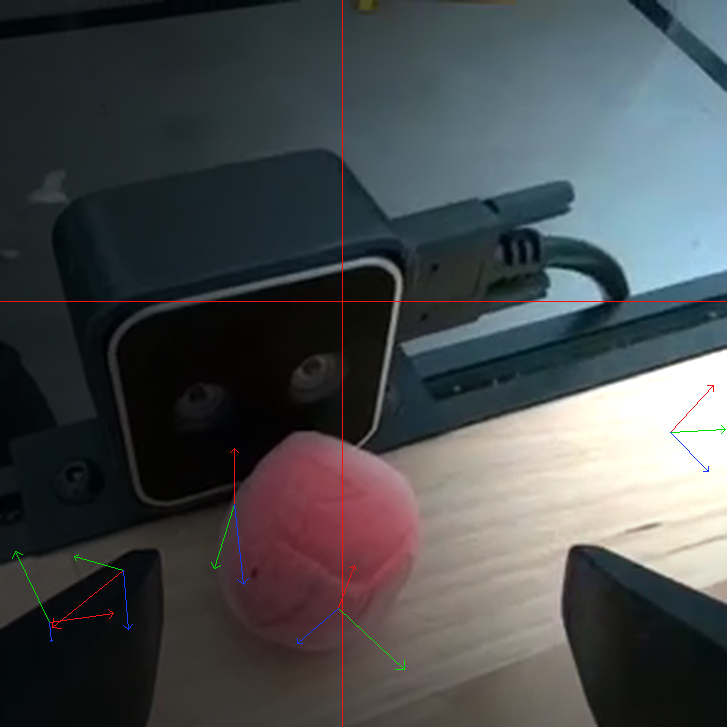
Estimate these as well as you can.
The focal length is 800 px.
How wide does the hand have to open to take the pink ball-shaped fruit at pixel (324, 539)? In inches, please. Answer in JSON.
{"value_in": 1.1}
